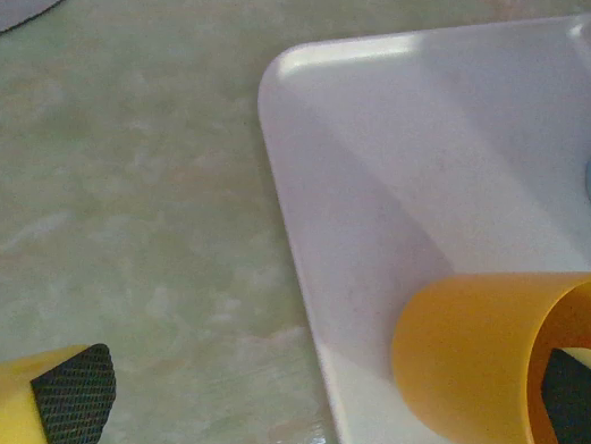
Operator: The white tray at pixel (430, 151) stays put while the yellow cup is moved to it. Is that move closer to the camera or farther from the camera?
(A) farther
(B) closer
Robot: A
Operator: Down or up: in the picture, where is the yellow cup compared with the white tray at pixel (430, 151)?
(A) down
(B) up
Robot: A
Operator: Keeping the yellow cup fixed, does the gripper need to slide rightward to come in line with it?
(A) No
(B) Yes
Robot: B
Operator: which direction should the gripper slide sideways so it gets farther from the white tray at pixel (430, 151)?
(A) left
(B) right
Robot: A
